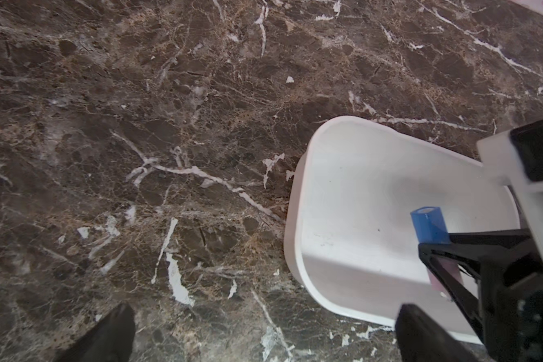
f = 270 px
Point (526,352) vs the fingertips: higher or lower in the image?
lower
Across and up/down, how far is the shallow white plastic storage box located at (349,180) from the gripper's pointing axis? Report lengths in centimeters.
9.7 cm right and 7.5 cm down
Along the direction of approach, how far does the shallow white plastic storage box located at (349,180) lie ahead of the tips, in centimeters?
21.3 cm
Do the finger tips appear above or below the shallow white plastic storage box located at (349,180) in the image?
below
